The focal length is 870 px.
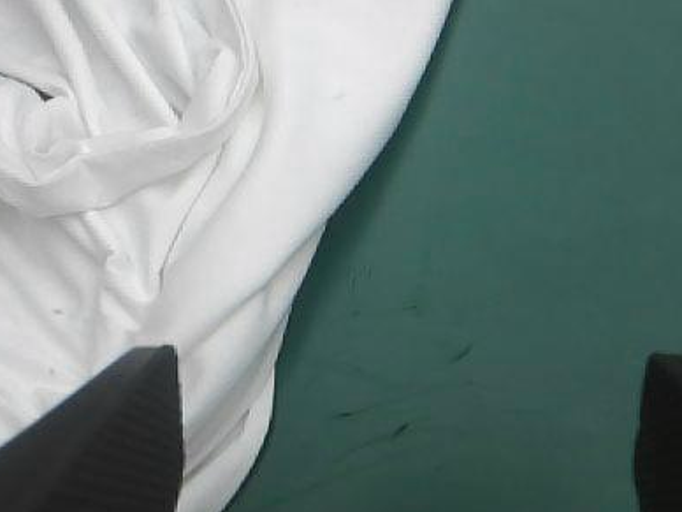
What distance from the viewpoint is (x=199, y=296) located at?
28.4 cm

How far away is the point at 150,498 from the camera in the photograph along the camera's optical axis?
0.114 metres

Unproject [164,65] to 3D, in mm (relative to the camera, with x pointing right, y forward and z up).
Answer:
(-66, 328, 71)

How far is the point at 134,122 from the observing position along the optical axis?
330mm

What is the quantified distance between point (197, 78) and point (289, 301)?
9.1 cm

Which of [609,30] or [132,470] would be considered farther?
[609,30]

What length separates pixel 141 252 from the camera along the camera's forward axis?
1.023 feet

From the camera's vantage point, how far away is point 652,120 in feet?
1.044

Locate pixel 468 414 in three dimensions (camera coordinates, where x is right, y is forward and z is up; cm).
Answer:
(4.3, 29.4, -5.3)

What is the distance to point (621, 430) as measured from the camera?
0.286m

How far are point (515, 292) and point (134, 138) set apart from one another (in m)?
0.142

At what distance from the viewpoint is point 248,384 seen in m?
0.298

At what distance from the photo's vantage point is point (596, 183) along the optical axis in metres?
0.313

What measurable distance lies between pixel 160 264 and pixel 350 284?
6.6 centimetres

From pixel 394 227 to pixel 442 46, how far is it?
0.259 feet

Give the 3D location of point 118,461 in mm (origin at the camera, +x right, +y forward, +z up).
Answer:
(-25, 102, -23)

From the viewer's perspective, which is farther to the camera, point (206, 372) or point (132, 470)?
point (206, 372)

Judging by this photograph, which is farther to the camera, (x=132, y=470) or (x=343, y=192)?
(x=343, y=192)

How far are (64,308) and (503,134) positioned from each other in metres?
0.171

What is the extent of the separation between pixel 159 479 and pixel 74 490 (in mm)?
26

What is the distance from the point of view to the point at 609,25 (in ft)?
1.092
